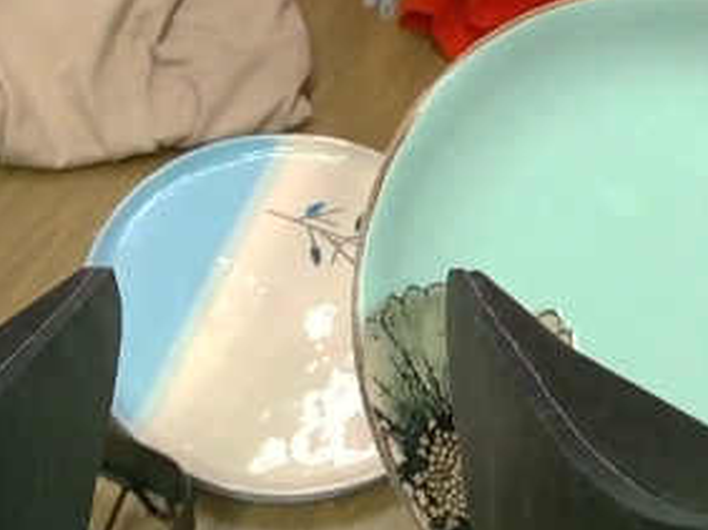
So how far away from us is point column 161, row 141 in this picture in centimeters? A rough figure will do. 56 centimeters
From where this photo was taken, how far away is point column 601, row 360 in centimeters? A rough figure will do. 28 centimeters
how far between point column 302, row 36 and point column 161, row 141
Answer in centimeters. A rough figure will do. 12 centimeters
